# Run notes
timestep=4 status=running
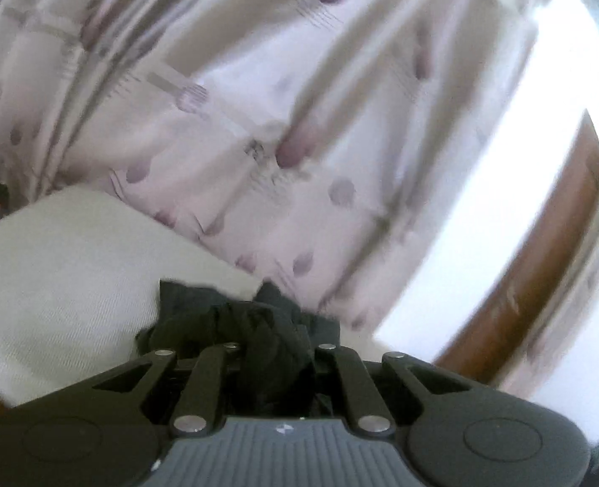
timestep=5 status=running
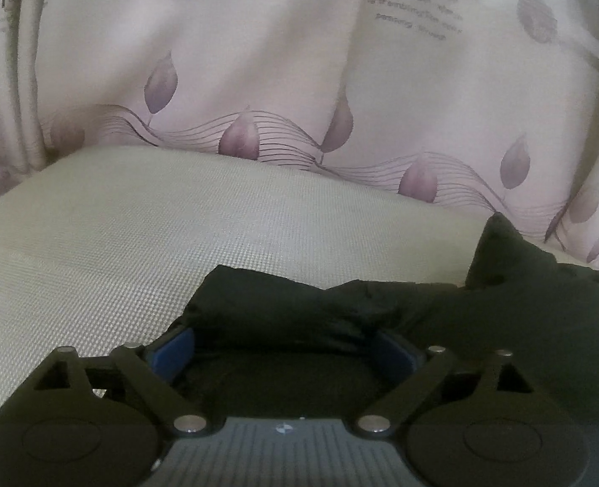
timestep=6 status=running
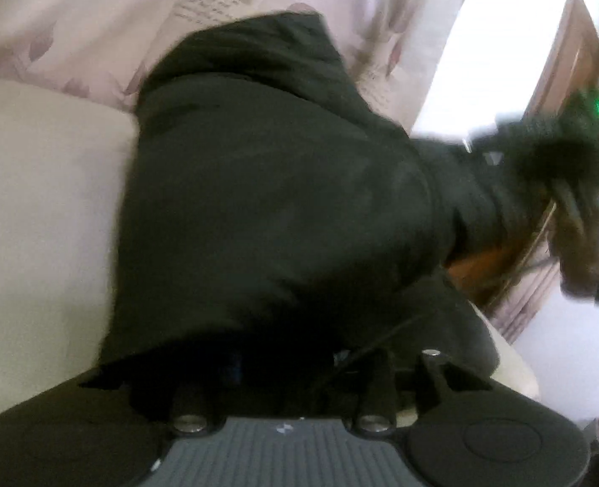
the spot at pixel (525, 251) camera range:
120.3 cm
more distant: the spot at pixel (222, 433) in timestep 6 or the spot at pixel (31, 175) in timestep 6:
The spot at pixel (31, 175) in timestep 6
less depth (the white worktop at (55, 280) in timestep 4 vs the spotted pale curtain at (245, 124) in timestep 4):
The white worktop
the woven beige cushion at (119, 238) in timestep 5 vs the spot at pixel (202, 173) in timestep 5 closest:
The woven beige cushion at (119, 238) in timestep 5
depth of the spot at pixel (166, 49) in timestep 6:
47.8 cm
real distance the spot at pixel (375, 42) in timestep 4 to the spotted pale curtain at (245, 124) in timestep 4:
39.1 cm
